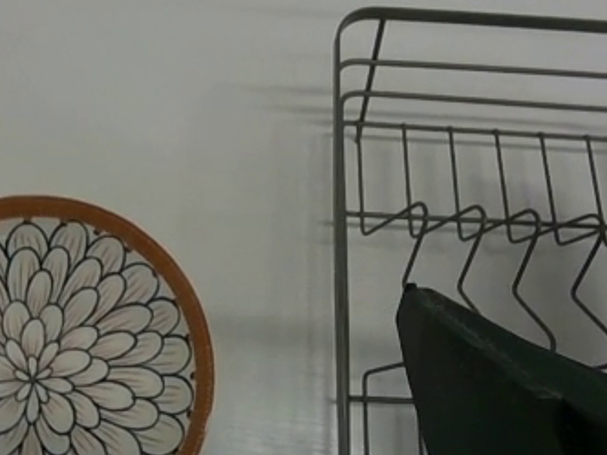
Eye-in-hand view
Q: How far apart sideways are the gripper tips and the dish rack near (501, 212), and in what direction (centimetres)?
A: right: 19.4
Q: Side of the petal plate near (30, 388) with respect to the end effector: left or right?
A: left
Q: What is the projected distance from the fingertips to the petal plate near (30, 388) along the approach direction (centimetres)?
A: 10.4
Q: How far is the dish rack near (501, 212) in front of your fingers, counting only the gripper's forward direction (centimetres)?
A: 21.5
